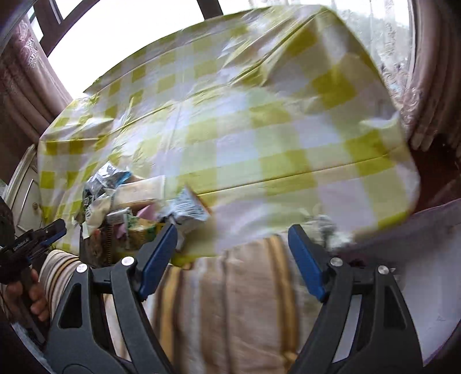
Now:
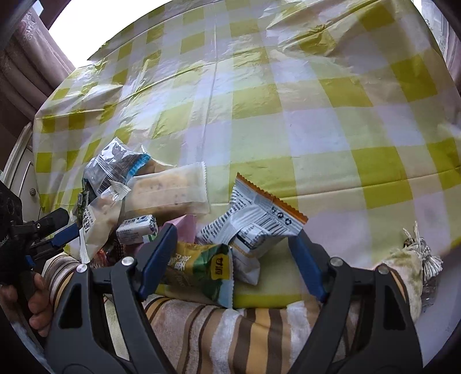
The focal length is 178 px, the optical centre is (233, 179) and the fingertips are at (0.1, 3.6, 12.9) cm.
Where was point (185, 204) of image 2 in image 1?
[150, 200]
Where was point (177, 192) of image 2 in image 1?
[145, 193]
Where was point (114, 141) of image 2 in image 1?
[108, 163]
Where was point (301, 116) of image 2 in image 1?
[230, 139]
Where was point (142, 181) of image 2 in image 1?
[125, 187]
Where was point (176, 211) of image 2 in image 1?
[144, 204]
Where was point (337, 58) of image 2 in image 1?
[269, 86]
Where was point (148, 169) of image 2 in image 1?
[129, 180]
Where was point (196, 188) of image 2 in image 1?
[158, 191]
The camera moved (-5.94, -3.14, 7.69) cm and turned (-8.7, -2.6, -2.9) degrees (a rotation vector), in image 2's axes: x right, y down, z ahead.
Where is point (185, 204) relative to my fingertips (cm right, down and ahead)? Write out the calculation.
Match in image 1: (150, 200)
Lens distortion: small
Without the rotation = (150, 200) rotated by (8.7, 2.6, 2.9) degrees = (160, 169)
Disparity in y = 169 − 204 = -35 px
Pixels from centre = 169 − 179 = -10 px
Depth = (focal length × move down − pixels from centre × move ahead) ÷ disparity = (178 × (-3.14) − (-10) × 7.69) ÷ (-35) = (-558.92 − (-76.9)) ÷ (-35) = -482.02 ÷ (-35) = 13.8 cm
Right of the camera = (x − centre x) × depth ÷ focal length = (185 − 233) × 13.8 ÷ 178 = -3.7 cm
Down from the camera = (y − centre y) × depth ÷ focal length = (204 − 179) × 13.8 ÷ 178 = 1.9 cm
Offset = (right, down, depth) − fingertips = (-3.7, 1.9, 13.8) − (0.1, 3.6, 12.9) = (-3.8, -1.7, 0.9) cm
Between the fingers? maybe
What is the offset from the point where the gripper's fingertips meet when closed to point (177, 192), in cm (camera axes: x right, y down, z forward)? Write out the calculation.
Match in image 1: (145, 193)
Lens distortion: small
Without the rotation = (145, 193) rotated by (8.7, 2.6, 2.9) degrees = (155, 162)
Disparity in y = 162 − 192 = -30 px
Pixels from centre = 162 − 179 = -17 px
Depth = (focal length × move down − pixels from centre × move ahead) ÷ disparity = (178 × (-3.14) − (-17) × 7.69) ÷ (-30) = (-558.92 − (-130.73)) ÷ (-30) = -428.19 ÷ (-30) = 14.3 cm
Right of the camera ≈ -4.7 cm
Down from the camera ≈ 1.1 cm
Offset = (right, down, depth) − fingertips = (-4.7, 1.1, 14.3) − (0.1, 3.6, 12.9) = (-4.8, -2.5, 1.4) cm
Between the fingers? no
